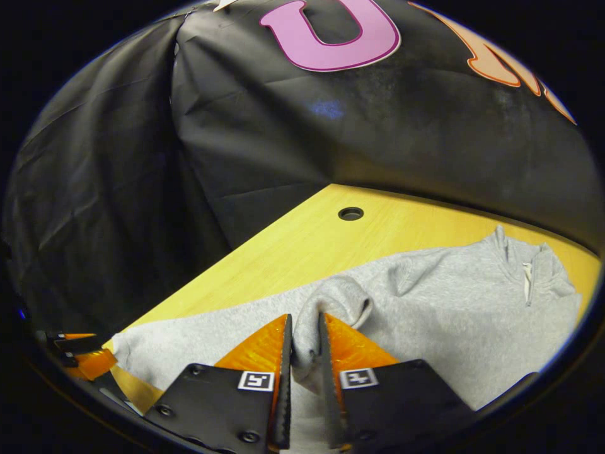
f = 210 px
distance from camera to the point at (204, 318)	21.9 cm.
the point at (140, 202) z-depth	46.9 cm.
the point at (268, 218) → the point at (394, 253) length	39.7 cm.
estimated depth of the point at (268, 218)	58.2 cm.
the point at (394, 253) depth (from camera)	26.8 cm.
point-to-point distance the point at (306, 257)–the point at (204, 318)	17.9 cm.
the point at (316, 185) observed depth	50.8 cm.
